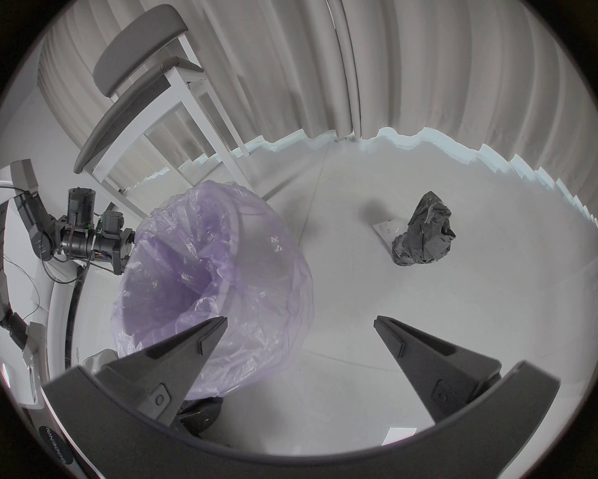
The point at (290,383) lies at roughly 9.7 inches from the camera.
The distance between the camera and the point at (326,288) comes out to 12.7 inches.
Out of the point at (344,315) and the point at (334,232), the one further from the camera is the point at (334,232).
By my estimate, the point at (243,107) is 23.5 inches from the camera.
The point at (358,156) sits 19.4 inches from the camera.
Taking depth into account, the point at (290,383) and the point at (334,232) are 13.4 inches apart.
